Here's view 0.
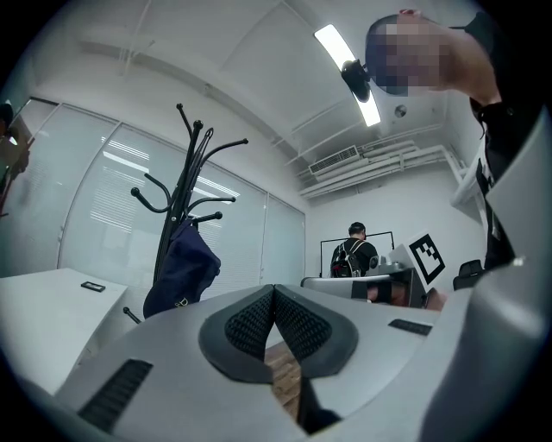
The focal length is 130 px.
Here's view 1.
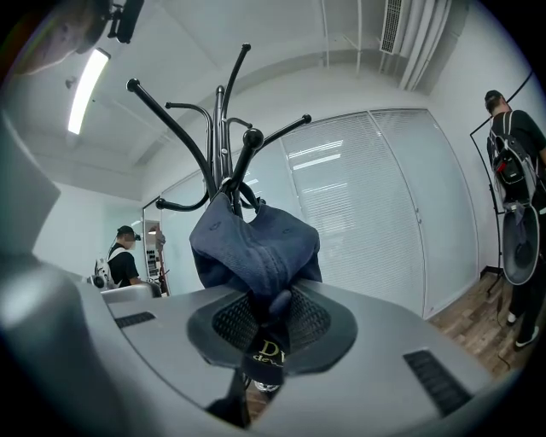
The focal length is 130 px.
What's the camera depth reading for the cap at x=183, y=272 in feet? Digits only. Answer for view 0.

0.8

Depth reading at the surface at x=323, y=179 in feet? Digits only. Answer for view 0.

7.9

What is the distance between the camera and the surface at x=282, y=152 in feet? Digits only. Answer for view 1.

4.4

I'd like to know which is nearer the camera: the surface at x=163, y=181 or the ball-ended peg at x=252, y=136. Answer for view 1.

ball-ended peg at x=252, y=136

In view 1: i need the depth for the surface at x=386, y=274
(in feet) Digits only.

3.2

